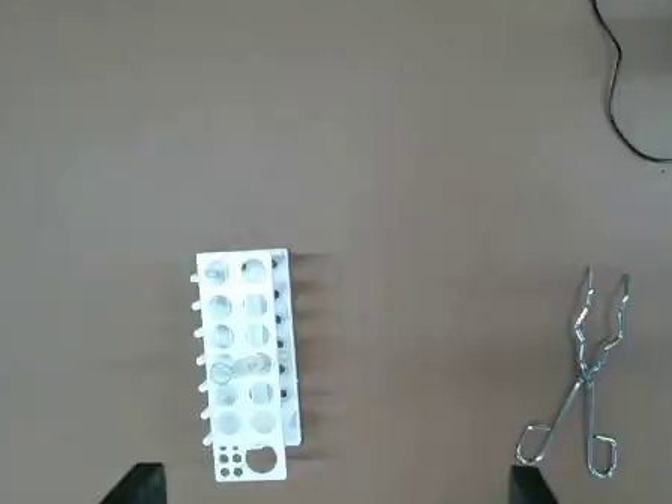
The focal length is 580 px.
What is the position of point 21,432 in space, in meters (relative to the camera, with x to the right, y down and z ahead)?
(-0.363, 0.210, 0.684)

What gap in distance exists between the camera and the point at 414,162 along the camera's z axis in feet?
2.060

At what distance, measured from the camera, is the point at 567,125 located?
610mm

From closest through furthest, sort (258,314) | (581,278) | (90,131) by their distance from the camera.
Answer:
(258,314) < (581,278) < (90,131)

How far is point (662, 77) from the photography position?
599 millimetres

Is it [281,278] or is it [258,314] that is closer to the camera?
[258,314]

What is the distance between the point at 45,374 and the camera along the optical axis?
0.678 metres

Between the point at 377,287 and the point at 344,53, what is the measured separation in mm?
252

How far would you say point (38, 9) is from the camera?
662mm

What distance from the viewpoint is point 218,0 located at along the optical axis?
0.642 meters

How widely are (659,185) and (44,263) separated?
2.234ft

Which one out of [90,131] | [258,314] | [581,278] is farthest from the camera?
[90,131]

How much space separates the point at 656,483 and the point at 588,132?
0.397 m

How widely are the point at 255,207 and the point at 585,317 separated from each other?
0.379 metres

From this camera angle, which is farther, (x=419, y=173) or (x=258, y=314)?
(x=419, y=173)

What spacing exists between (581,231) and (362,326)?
0.258m

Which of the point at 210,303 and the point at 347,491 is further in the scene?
the point at 347,491

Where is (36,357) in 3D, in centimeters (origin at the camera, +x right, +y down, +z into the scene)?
(-34.1, 12.2, 67.9)

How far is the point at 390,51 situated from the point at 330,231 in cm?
20.1

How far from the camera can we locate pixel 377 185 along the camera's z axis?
63.3cm

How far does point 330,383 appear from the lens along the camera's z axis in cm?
64.6

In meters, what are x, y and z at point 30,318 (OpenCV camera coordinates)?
(-0.345, 0.077, 0.677)

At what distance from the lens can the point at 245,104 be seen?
25.34 inches
